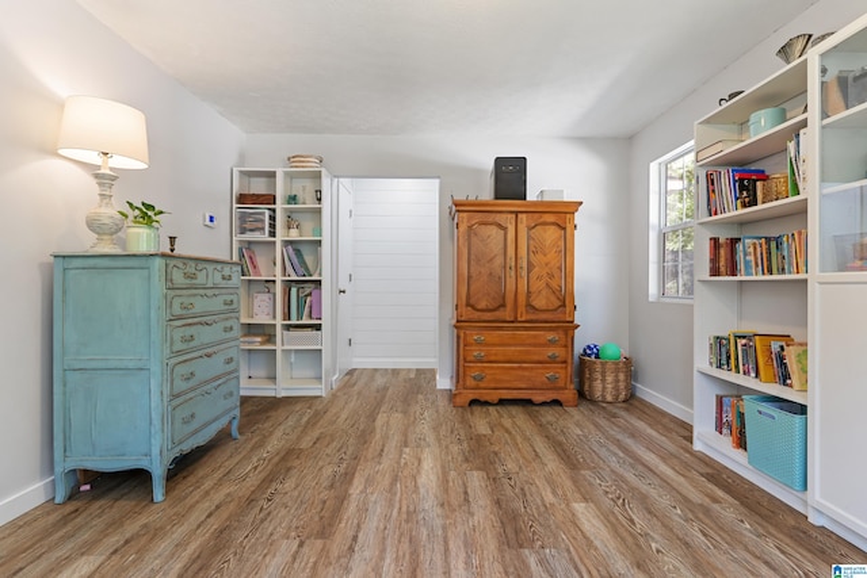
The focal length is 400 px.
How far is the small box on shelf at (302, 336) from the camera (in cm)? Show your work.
Opposite edges: (282, 337), (322, 337)
Real size: about 34.8 cm
Size in the image = 322 - 282 = 40 px
Distance from the camera = focal length * real size / size in the image = 400 * 34.8 / 40 = 348.0 cm
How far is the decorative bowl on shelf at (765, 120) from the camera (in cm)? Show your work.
Opposite edges: (748, 126), (786, 111)
Real size: about 19.7 cm
Size in the image = sqrt((786 - 748)^2 + (126 - 111)^2) = 41 px
Distance from the camera = focal length * real size / size in the image = 400 * 19.7 / 41 = 192.2 cm
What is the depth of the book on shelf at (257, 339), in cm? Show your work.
Opposite edges: (240, 339), (269, 339)
Real size: about 25.9 cm
Size in the image = 269 - 240 = 29 px
Distance from the camera = focal length * real size / size in the image = 400 * 25.9 / 29 = 357.2 cm
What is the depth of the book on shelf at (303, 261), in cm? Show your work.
Opposite edges: (294, 246), (308, 276)
Real size: about 29.4 cm
Size in the image = sqrt((308 - 294)^2 + (276 - 246)^2) = 33 px
Distance from the camera = focal length * real size / size in the image = 400 * 29.4 / 33 = 356.4 cm
